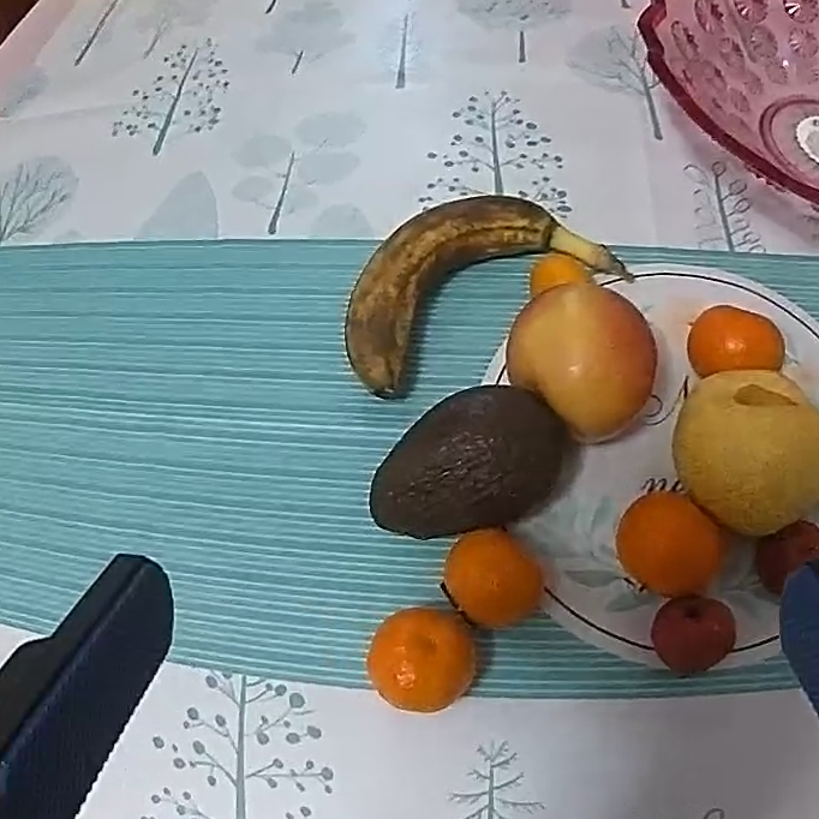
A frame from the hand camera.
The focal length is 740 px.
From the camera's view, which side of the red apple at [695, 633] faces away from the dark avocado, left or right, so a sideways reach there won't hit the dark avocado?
Right
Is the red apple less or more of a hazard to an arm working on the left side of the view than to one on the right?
Less
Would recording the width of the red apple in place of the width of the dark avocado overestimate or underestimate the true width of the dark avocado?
Underestimate
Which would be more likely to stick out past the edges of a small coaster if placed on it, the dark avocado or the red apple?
The dark avocado
